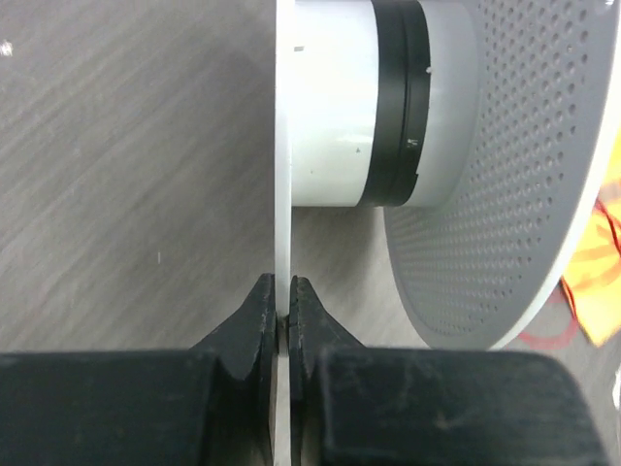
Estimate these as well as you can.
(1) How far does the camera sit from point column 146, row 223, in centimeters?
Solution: 24.6 cm.
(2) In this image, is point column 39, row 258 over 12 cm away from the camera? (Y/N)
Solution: Y.
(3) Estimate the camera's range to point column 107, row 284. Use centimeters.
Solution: Looks like 23.5 cm.
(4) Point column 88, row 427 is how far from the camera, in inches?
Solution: About 1.2 in from the camera.
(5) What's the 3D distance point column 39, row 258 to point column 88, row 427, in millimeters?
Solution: My estimate is 243 mm.
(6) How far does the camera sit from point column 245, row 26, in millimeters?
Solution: It's 288 mm away.
